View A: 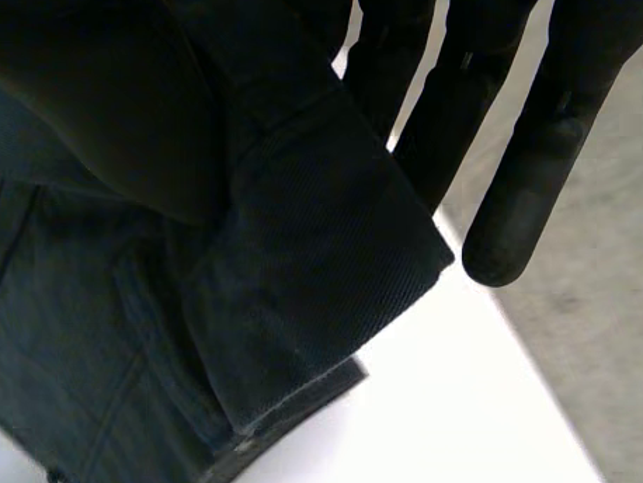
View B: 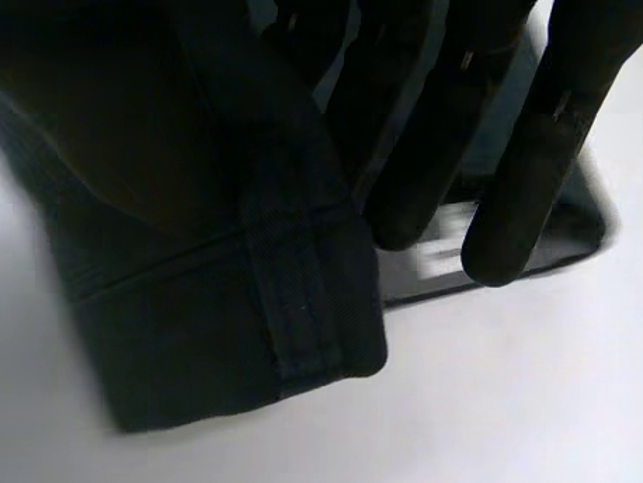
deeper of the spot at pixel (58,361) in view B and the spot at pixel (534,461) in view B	the spot at pixel (534,461) in view B
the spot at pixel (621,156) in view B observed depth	48.4 centimeters
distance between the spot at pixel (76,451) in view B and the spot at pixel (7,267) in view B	7.4 centimeters
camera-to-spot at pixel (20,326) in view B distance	20.6 centimeters
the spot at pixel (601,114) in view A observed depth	60.1 centimeters
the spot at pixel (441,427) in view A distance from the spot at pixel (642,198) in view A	31.8 centimeters
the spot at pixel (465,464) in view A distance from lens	51.0 centimeters
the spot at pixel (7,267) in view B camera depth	20.8 centimeters
